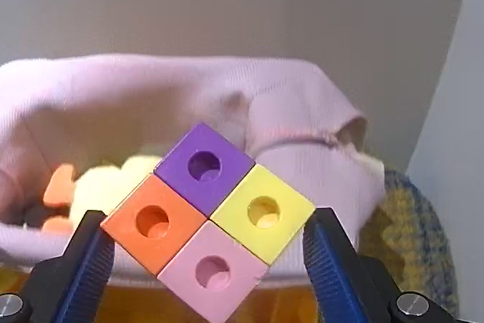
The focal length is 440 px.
### Looking at the frame, which way is the cube block located at (210, 271) from the pink fabric bag located at (84, 113), up or down?
Down.

### Which direction, right or left, gets the cube block located at (210, 271) over to the pink fabric bag located at (84, 113)?
Left.

### To reach where the cube block located at (210, 271) sits, must the pink fabric bag located at (84, 113) move closer to the camera or farther from the camera?
Closer.

### For grasp planning: is the width of the cube block located at (210, 271) less than 0.04 m? Yes or no?
Yes.

